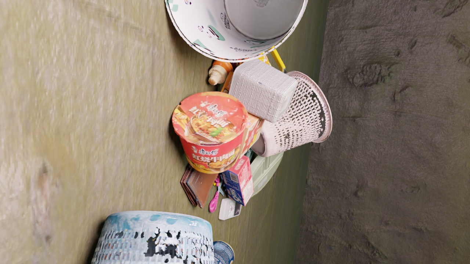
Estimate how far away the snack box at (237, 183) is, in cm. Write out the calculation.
Edges: (239, 160), (245, 205)
Real span parallel to the image plane ~ 11.9 cm
Span in the image = sqrt((245 - 239)**2 + (205 - 160)**2) = 45 px
Focal length ~ 340 px
Depth = focal length * real span / span in the image = 340 * 11.9 / 45 = 89.9 cm
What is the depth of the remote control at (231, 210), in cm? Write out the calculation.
Edges: (219, 209), (241, 209)
Real span parallel to the image plane ~ 6.4 cm
Span in the image = 241 - 219 = 22 px
Depth = focal length * real span / span in the image = 340 * 6.4 / 22 = 98.9 cm
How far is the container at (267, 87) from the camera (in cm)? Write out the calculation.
Edges: (233, 73), (290, 104)
Real span parallel to the image plane ~ 13.5 cm
Span in the image = sqrt((290 - 233)**2 + (104 - 73)**2) = 65 px
Depth = focal length * real span / span in the image = 340 * 13.5 / 65 = 70.6 cm
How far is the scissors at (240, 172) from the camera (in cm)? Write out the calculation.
Edges: (245, 153), (246, 203)
Real span parallel to the image plane ~ 14.1 cm
Span in the image = sqrt((246 - 245)**2 + (203 - 153)**2) = 50 px
Depth = focal length * real span / span in the image = 340 * 14.1 / 50 = 95.9 cm
